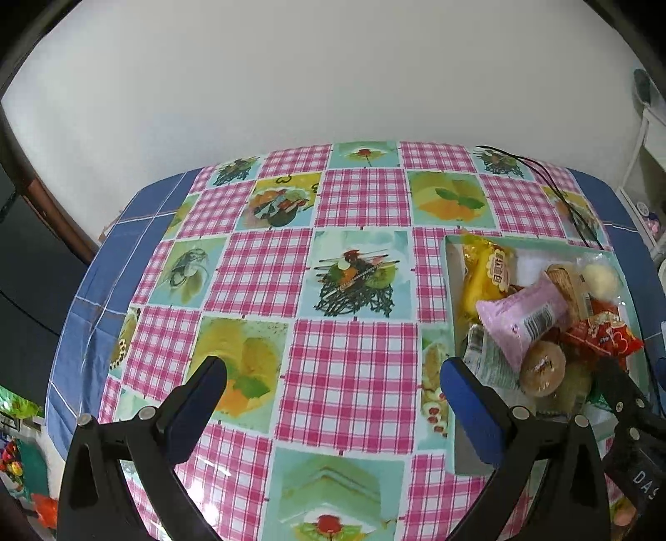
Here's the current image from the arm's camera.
- Tell me the distance between the camera and the spot at pixel <261, 330>. In cm, please.
- About 26.1 cm.
- Tell me the distance between the camera and the spot at pixel <336, 323>. In cm, please.
- About 25.3 cm.
- Tell me the distance between the camera and the spot at pixel <172, 418>. In cm, please.
- About 6.0 cm.
- Tell me the distance between the camera and the spot at pixel <269, 323>. In cm, please.
- About 26.4 cm.
